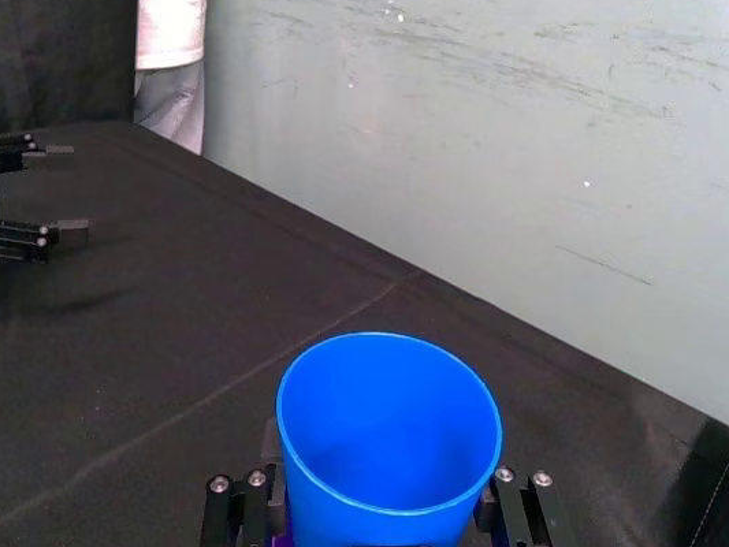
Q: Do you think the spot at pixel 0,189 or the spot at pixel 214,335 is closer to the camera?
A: the spot at pixel 214,335
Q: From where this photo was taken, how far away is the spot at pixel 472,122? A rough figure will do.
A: ~723mm
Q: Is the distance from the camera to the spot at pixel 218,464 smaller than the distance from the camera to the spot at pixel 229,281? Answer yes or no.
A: yes
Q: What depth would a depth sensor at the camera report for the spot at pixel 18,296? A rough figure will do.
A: ~412mm
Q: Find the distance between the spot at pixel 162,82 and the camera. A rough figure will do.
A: ~906mm
